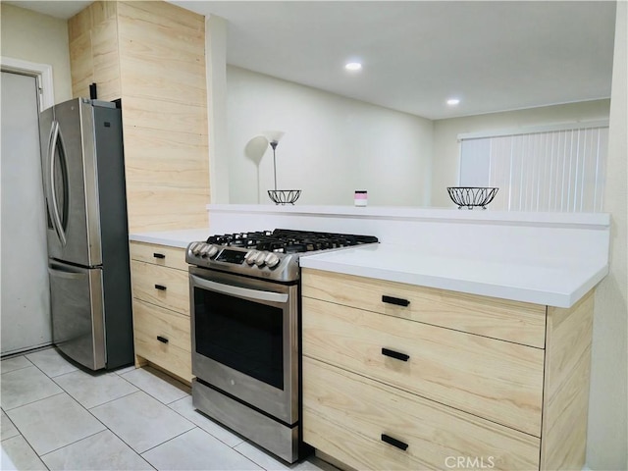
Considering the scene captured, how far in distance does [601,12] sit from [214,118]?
2.88m

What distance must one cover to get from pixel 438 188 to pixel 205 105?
4.92 meters

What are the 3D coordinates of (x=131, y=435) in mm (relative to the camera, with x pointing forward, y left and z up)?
(1930, 870, -955)

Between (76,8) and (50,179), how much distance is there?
1.21 meters

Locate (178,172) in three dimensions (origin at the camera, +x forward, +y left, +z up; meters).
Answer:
(2.88, 0.97, 0.45)

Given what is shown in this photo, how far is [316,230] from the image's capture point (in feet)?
7.85

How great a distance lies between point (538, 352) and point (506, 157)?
18.8ft

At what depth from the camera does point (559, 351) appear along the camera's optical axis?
45.3 inches

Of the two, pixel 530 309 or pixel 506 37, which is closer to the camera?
pixel 530 309

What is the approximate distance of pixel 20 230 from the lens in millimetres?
2945

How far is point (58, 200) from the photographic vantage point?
2.66 meters

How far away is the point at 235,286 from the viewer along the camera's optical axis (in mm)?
1806

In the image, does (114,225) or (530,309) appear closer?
(530,309)

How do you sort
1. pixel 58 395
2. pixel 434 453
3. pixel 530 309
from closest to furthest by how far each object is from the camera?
pixel 530 309 → pixel 434 453 → pixel 58 395

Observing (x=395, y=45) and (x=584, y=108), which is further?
(x=584, y=108)

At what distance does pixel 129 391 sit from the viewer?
237 centimetres

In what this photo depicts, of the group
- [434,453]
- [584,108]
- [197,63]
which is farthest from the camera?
[584,108]

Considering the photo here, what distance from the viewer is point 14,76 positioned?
2.85 metres

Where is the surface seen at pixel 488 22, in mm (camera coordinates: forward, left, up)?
(2992, -1291, 1582)

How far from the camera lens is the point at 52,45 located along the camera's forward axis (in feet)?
9.73

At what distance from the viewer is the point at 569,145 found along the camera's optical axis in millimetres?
5492

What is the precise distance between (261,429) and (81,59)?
281 centimetres

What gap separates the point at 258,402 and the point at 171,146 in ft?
6.15
